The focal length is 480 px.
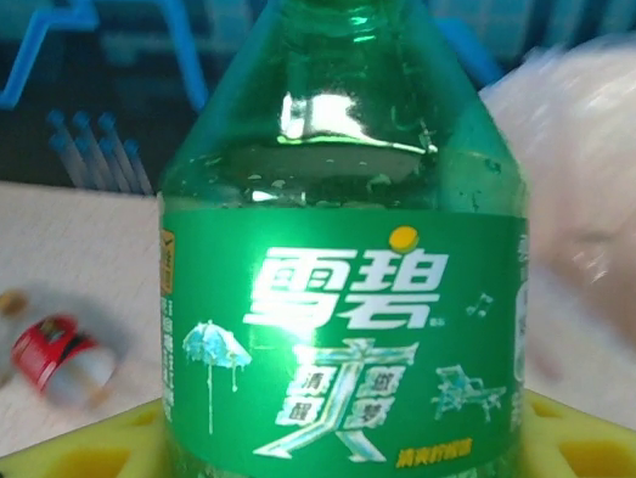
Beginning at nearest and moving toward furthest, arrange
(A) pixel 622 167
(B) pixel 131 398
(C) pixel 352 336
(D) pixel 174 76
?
(C) pixel 352 336 → (A) pixel 622 167 → (B) pixel 131 398 → (D) pixel 174 76

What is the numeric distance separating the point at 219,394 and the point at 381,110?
0.138ft

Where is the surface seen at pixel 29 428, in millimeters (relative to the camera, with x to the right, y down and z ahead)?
(-288, 190, 479)

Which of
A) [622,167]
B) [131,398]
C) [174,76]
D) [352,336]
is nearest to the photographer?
[352,336]

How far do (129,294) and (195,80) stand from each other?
0.867ft

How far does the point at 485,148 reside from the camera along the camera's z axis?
0.07 m

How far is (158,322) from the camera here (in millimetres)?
551

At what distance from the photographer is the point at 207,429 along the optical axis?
6.2 centimetres

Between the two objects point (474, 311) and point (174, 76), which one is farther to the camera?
point (174, 76)

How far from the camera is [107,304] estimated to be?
22.54 inches

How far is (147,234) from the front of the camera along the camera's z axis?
25.36 inches

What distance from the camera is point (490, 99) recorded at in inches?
11.16

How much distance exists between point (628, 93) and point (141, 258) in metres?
0.55

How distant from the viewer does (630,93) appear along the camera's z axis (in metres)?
0.32

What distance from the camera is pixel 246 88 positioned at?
2.69 inches

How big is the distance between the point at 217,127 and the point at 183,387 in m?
0.04

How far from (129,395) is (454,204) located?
51.1cm

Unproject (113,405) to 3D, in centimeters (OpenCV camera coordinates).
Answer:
(-20.8, 17.0, 48.8)

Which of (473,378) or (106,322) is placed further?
(106,322)

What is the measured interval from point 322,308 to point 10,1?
62.1cm

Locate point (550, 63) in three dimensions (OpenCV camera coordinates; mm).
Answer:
(152, -114, 304)

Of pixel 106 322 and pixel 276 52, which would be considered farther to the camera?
pixel 106 322

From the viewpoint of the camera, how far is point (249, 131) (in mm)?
64
